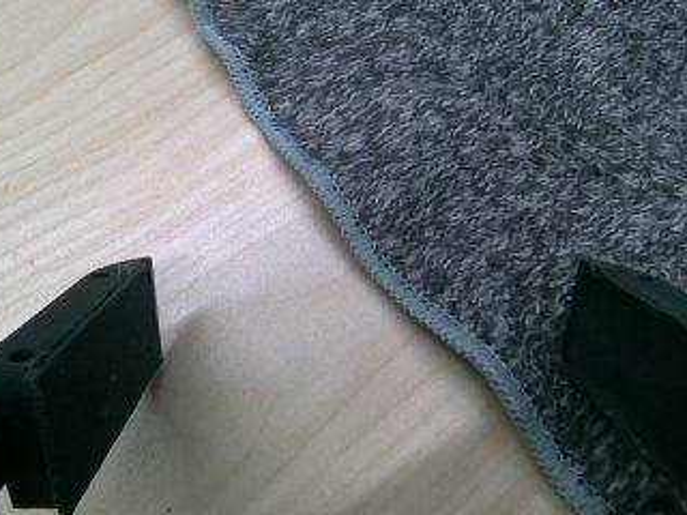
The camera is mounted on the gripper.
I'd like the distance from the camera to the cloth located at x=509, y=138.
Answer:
Somewhere near 4.4 in.
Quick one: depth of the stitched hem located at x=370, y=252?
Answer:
Roughly 4.4 in from the viewpoint.
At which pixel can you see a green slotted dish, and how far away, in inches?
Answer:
I can't find the green slotted dish in this picture.
